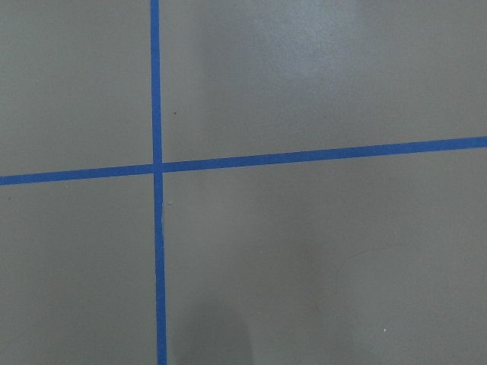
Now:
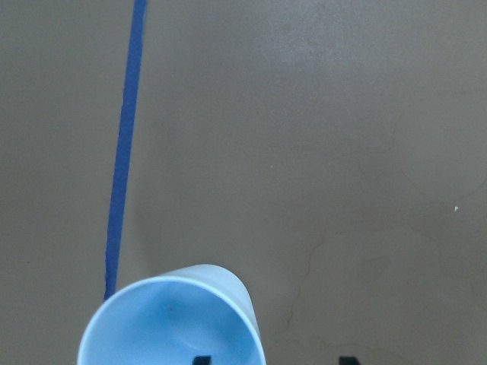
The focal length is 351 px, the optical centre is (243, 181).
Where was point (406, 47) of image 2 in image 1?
[337, 220]
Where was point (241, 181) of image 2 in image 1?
[240, 324]
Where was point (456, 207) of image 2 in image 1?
[386, 328]
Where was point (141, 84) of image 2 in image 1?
[166, 264]
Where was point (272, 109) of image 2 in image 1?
[253, 273]
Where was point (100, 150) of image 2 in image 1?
[145, 311]
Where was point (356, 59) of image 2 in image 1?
[304, 232]
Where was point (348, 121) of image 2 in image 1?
[305, 275]
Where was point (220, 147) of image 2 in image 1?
[223, 302]
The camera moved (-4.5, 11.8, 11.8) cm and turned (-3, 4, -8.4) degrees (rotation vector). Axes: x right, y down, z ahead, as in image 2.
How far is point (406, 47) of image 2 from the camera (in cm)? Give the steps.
Same point in image 1: (337, 220)
Lens distortion: small
With the camera's turn undone = (337, 220) rotated by (3, -4, 8.4) degrees = (306, 212)
Shift in y = 212 − 47 = 165 px
Pixels from centre = 212 − 181 = 31 px
Depth = (focal length × move down − pixels from centre × move ahead) / shift = (351 × 11.8 − 31 × 11.8) / 165 = (4141.8 − 365.8) / 165 = 3776 / 165 = 22.9 cm
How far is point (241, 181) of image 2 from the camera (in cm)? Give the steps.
Same point in image 1: (240, 324)
Lens distortion: small
With the camera's turn undone = (240, 324) rotated by (3, -4, 8.4) degrees = (197, 300)
Shift in y = 300 − 181 = 119 px
Pixels from centre = 300 − 181 = 119 px
Depth = (focal length × move down − pixels from centre × move ahead) / shift = (351 × 11.8 − 119 × 11.8) / 119 = (4141.8 − 1404.2) / 119 = 2737.6 / 119 = 23.0 cm
